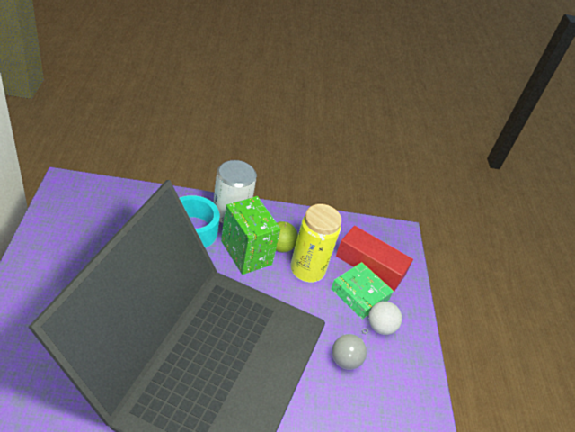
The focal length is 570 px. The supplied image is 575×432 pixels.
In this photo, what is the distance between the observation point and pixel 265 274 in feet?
3.440

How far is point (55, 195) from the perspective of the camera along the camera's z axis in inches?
43.19

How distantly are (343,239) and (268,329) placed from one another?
23.5cm

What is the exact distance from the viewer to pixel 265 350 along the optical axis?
3.028 ft

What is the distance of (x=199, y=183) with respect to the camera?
224.5 centimetres

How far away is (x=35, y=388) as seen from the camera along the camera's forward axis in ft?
2.715

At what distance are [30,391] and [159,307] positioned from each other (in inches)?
8.40

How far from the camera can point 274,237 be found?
1007 millimetres

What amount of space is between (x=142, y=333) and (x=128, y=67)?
213.1cm

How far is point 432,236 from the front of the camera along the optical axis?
226.0 cm

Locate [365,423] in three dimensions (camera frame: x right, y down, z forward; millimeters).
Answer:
(119, 317, 877)

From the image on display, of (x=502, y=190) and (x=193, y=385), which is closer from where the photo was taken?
(x=193, y=385)

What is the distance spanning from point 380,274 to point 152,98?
1820 millimetres

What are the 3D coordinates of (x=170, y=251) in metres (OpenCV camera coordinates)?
(-0.187, 0.057, 0.915)

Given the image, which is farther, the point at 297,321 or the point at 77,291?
the point at 297,321

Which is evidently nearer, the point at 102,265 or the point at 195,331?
the point at 102,265

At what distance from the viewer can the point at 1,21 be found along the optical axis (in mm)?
2186
